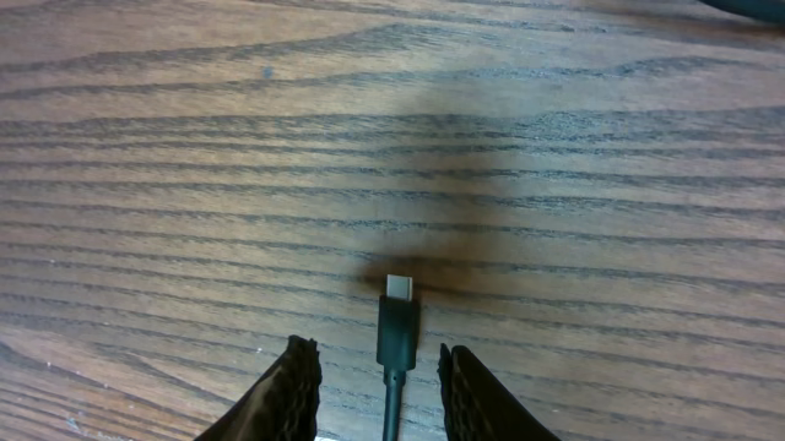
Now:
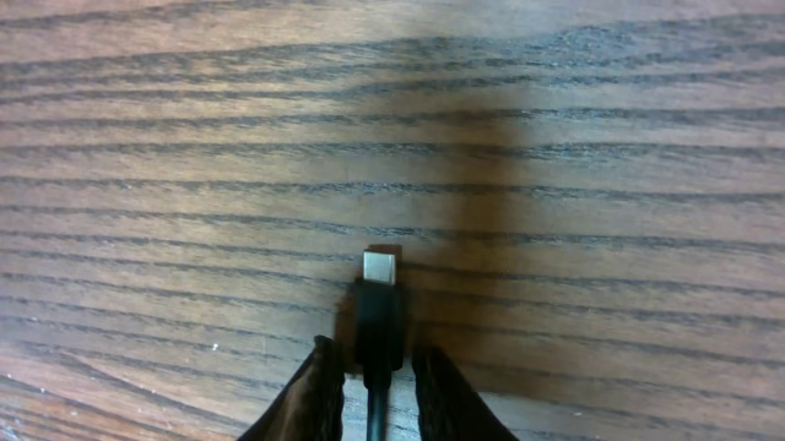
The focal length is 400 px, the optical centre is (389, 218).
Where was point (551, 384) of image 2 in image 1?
[533, 385]
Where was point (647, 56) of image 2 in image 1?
[603, 135]
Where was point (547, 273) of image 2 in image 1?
[530, 295]
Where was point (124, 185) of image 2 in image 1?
[195, 216]
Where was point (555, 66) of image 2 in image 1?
[536, 139]
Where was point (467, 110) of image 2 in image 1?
[471, 169]
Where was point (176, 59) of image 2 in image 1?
[246, 120]
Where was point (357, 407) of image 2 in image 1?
[376, 403]
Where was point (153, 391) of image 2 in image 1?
[203, 388]
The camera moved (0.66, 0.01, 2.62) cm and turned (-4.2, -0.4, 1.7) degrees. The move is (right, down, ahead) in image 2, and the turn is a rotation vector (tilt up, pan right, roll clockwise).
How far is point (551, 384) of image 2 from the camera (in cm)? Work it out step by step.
In image 1: (533, 385)
Lens distortion: small
With the camera's turn undone = (533, 385) rotated by (4.2, 0.4, -1.7) degrees = (537, 348)
Disparity in y = 348 − 384 = -36 px
Pixels from centre = 348 − 218 = 130 px
Depth = (focal length × move down − pixels from centre × move ahead) / disparity = (400 × 0.01 − 130 × 2.62) / (-36) = (4 − 340.6) / (-36) = -336.6 / (-36) = 9.4 cm
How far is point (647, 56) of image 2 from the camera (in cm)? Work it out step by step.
In image 1: (603, 135)
Lens distortion: small
With the camera's turn undone = (603, 135) rotated by (4.2, 0.4, -1.7) degrees = (608, 97)
Disparity in y = 97 − 56 = 41 px
Pixels from centre = 97 − 218 = -121 px
Depth = (focal length × move down − pixels from centre × move ahead) / disparity = (400 × 0.01 − (-121) × 2.62) / 41 = (4 − (-317.02)) / 41 = 321.02 / 41 = 7.8 cm
